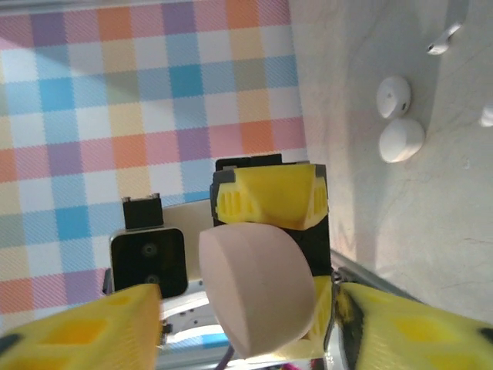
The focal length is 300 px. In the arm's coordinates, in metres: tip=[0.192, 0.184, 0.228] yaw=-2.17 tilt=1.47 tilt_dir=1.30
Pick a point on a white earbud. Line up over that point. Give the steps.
White earbud: at (437, 48)
Going straight down, the gripper lands at: (247, 300)
Offset right in the picture ≈ -0.226 m (measured parallel to the ground, though from here the point appears right of the landing spot)
Offset up in the picture ≈ -0.019 m (measured parallel to the ground, though from here the point appears above the landing spot)
Picture right, in the arm's axes = (cos(yaw), sin(yaw)) = (cos(-2.17), sin(-2.17)) = (-0.564, -0.826)
Picture up, in the arm's axes = (-sin(yaw), cos(yaw)) = (0.826, -0.564)
Move = offset right * picture right + offset up * picture up = -0.226 * (-0.564, -0.826) + (-0.019) * (0.826, -0.564) = (0.112, 0.197) m
Target = tip + move = (0.192, 0.184) + (0.112, 0.197) = (0.304, 0.381) m
Length of the move = sqrt(0.112^2 + 0.197^2) = 0.227 m
Already lined up (within 0.02 m)? 0.227 >= 0.02, so no
